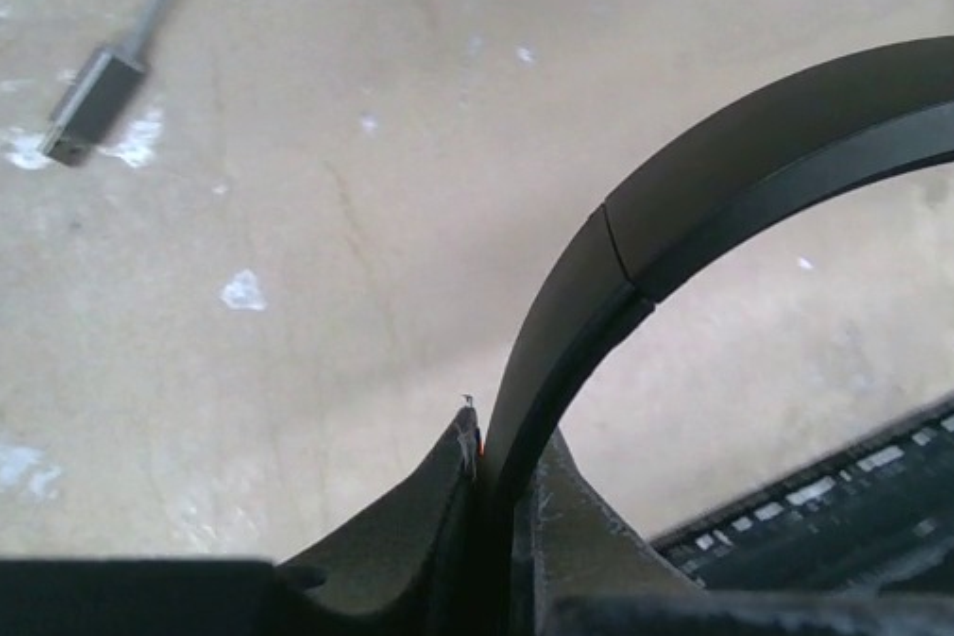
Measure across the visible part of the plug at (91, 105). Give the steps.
Actual size ≈ 4.6 cm
Endpoints: (56, 159), (125, 56)
Apparent size = √((125 − 56)² + (159 − 56)²) = 124 px
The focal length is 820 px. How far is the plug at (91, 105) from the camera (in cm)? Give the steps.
Depth = focal length × actual size / apparent size = 820 × 4.6 / 124 = 30.4 cm
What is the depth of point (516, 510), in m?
0.101
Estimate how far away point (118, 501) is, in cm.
32.6
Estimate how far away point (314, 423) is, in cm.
34.2
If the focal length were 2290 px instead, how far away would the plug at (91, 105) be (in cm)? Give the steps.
Depth = focal length × actual size / apparent size = 2290 × 4.6 / 124 = 85.0 cm
